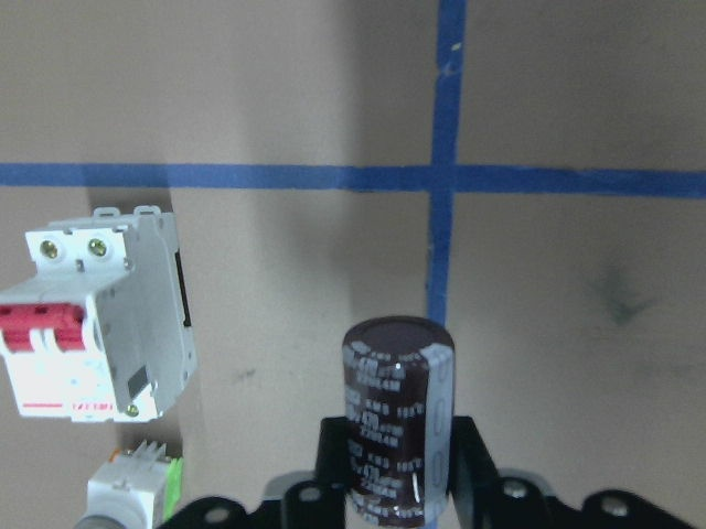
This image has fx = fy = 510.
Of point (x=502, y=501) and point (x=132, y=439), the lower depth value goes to point (x=502, y=501).
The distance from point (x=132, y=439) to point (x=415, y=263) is six inches.
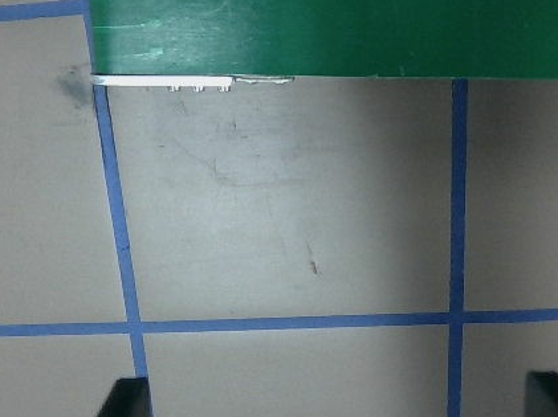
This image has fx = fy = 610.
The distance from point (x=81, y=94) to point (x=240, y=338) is eight inches.
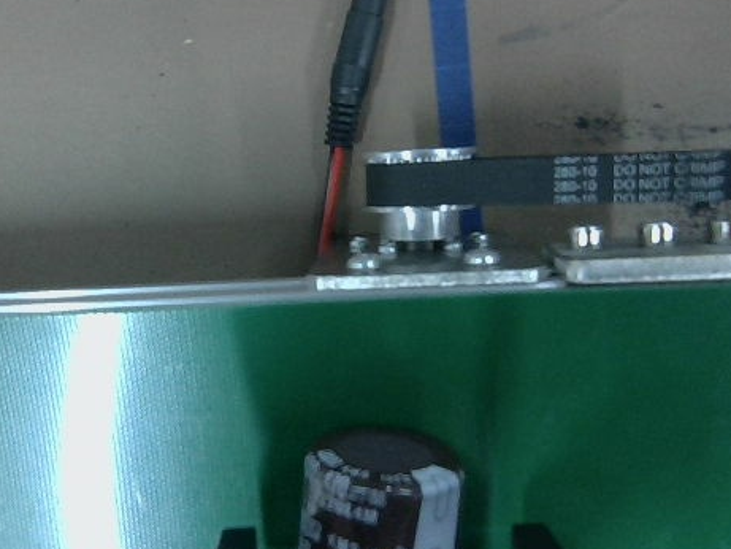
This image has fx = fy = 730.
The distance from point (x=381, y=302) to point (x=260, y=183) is three inches.
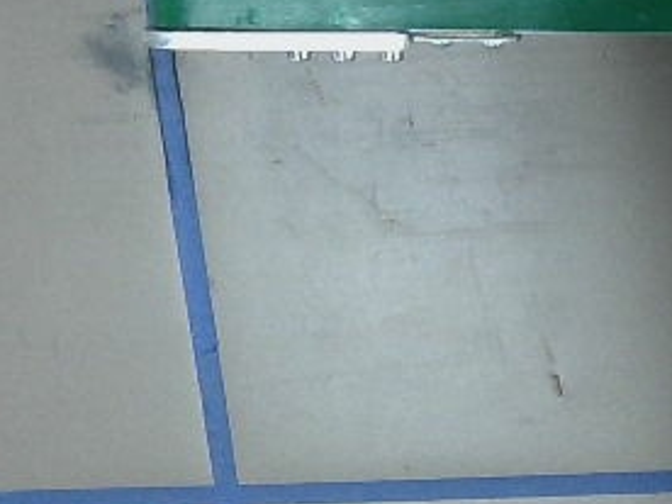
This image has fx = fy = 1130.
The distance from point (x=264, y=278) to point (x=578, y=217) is five inches.
